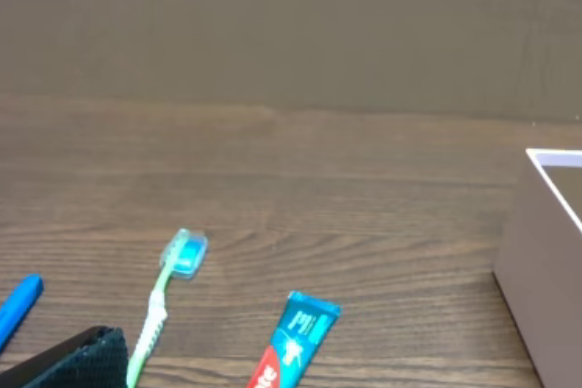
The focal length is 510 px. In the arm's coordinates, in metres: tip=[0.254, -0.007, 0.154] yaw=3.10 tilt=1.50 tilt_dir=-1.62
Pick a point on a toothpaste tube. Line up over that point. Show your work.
Toothpaste tube: pixel (310, 315)
Going straight down, the gripper lands: below the picture
Offset right in the picture ≈ -0.019 m
Offset up in the picture ≈ 0.164 m
Picture right, in the arm's axes = (cos(yaw), sin(yaw)) = (cos(3.10), sin(3.10)) = (-0.999, 0.042)
Picture up, in the arm's axes = (-sin(yaw), cos(yaw)) = (-0.042, -0.999)
Move = offset right * picture right + offset up * picture up = -0.019 * (-0.999, 0.042) + 0.164 * (-0.042, -0.999) = (0.012, -0.165) m
Goal = tip + move = (0.254, -0.007) + (0.012, -0.165) = (0.266, -0.172) m
Length of the move = sqrt(0.012^2 + (-0.165)^2) = 0.165 m
Lined up before moving (within 0.02 m)? 0.165 >= 0.02, so no
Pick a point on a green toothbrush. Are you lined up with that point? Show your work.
Green toothbrush: pixel (185, 249)
Going straight down, the gripper lands: below the picture
Offset right in the picture ≈ -0.113 m
Offset up in the picture ≈ 0.219 m
Picture right, in the arm's axes = (cos(yaw), sin(yaw)) = (cos(3.10), sin(3.10)) = (-0.999, 0.042)
Picture up, in the arm's axes = (-sin(yaw), cos(yaw)) = (-0.042, -0.999)
Move = offset right * picture right + offset up * picture up = -0.113 * (-0.999, 0.042) + 0.219 * (-0.042, -0.999) = (0.104, -0.224) m
Goal = tip + move = (0.254, -0.007) + (0.104, -0.224) = (0.358, -0.231) m
Length of the move = sqrt(0.104^2 + (-0.224)^2) = 0.247 m
Lined up (within 0.02 m)? 0.247 >= 0.02, so no
